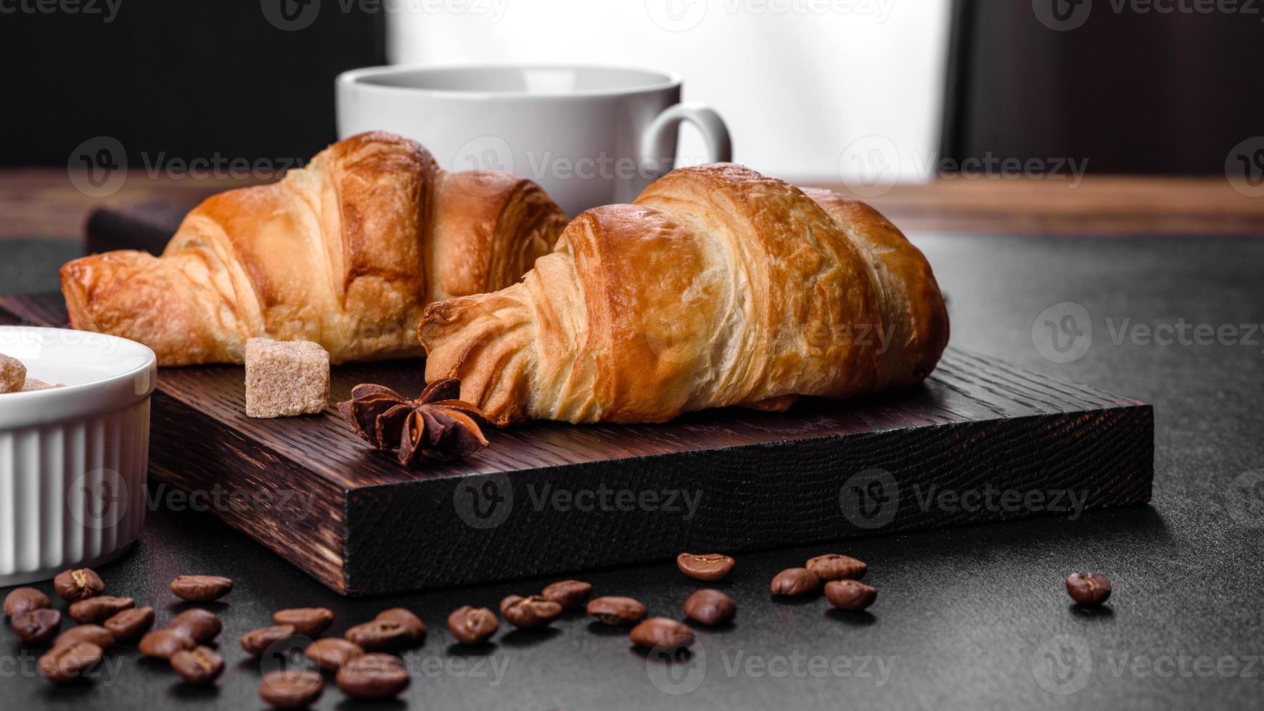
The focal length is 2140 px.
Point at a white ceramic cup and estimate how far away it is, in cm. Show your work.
Position in the image: (536, 122)
Opposite edges: (339, 100), (730, 146)
Span in the image = √((730 − 339)² + (146 − 100)²) = 394 px
Real span ≈ 10.2 cm
Distance from the camera = focal length × real span ÷ span in the image = 2140 × 10.2 ÷ 394 = 55.4 cm
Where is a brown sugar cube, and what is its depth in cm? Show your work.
Position in the image: (284, 378)
Opposite edges: (245, 375), (328, 380)
Span in the image = √((328 − 245)² + (380 − 375)²) = 83 px
Real span ≈ 1.7 cm
Distance from the camera = focal length × real span ÷ span in the image = 2140 × 1.7 ÷ 83 = 43.8 cm
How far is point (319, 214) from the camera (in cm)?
50.7
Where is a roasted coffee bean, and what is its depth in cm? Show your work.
Position in the image: (388, 632)
Opposite edges: (342, 635), (425, 625)
Span in the image = √((425 − 342)² + (635 − 625)²) = 84 px
Real span ≈ 1.5 cm
Distance from the camera = focal length × real span ÷ span in the image = 2140 × 1.5 ÷ 84 = 38.2 cm
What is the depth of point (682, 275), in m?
0.452
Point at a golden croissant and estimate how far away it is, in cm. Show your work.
Position in the image: (699, 308)
Opposite edges: (426, 342), (934, 278)
Span in the image = √((934 − 426)² + (342 − 278)²) = 512 px
Real span ≈ 10.9 cm
Distance from the camera = focal length × real span ÷ span in the image = 2140 × 10.9 ÷ 512 = 45.6 cm
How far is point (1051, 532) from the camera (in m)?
0.464
